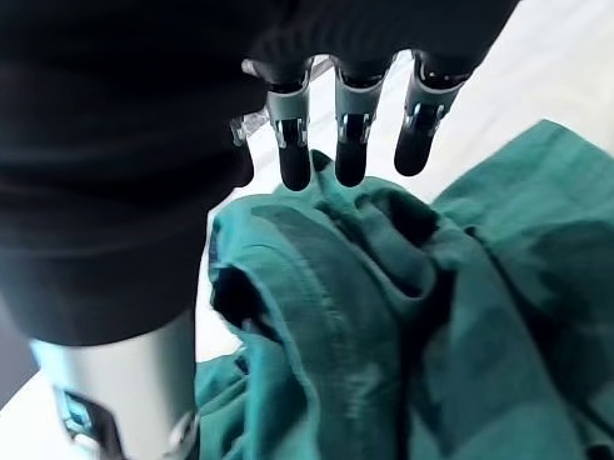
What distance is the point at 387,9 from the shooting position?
0.071 meters

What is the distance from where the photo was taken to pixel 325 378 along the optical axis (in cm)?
10.8

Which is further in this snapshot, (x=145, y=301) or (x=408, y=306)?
(x=408, y=306)

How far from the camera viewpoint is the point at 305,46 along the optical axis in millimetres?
80

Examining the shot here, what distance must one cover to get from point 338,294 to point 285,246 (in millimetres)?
23

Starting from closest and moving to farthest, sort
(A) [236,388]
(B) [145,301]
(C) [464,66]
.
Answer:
(B) [145,301], (C) [464,66], (A) [236,388]

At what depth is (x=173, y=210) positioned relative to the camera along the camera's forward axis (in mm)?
60

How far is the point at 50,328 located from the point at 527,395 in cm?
10.9

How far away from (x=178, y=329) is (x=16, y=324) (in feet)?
0.085

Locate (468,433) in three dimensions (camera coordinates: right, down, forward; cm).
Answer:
(4.3, 5.4, 10.2)

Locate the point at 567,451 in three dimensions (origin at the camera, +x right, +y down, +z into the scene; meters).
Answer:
(0.061, 0.052, 0.090)

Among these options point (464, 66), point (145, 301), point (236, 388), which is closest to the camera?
point (145, 301)

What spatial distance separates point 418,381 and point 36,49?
0.380ft

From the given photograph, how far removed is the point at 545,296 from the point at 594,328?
0.016 metres

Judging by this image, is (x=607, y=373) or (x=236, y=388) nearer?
(x=607, y=373)

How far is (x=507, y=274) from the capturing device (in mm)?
138

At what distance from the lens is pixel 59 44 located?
4.5 cm

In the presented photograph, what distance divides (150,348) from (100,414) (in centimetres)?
1.8

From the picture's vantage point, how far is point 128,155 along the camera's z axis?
0.053 metres

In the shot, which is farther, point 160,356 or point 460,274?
point 460,274

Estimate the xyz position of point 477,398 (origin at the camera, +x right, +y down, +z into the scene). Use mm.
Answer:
(47, 46, 106)

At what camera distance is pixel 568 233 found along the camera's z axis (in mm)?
139

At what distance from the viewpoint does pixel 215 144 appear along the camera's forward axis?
0.064m
